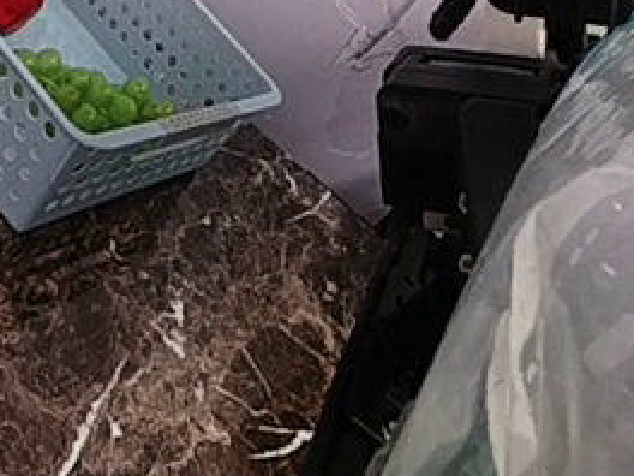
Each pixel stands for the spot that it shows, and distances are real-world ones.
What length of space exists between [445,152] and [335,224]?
1.462 feet

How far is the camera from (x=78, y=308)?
431 mm

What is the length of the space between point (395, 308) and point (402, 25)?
257mm

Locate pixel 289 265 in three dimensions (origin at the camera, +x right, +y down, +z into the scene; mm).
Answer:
(-20, 20, 592)

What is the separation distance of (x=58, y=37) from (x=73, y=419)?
0.318m

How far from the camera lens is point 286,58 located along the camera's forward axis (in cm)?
74.7

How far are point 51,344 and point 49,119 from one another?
0.112 m

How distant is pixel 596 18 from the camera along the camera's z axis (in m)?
0.179

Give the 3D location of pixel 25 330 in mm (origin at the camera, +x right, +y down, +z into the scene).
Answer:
(-148, 43, 399)

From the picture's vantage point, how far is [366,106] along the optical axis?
2.460ft

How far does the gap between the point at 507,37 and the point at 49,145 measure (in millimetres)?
422

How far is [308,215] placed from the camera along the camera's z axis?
2.152 feet

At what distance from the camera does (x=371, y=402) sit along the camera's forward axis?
534 mm

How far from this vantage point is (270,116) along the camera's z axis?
77.5 cm

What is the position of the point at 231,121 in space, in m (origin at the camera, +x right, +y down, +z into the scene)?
(-0.053, -0.072, 0.507)

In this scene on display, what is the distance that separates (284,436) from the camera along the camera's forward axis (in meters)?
0.469

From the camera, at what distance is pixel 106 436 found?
38.8cm

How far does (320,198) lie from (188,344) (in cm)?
25.1
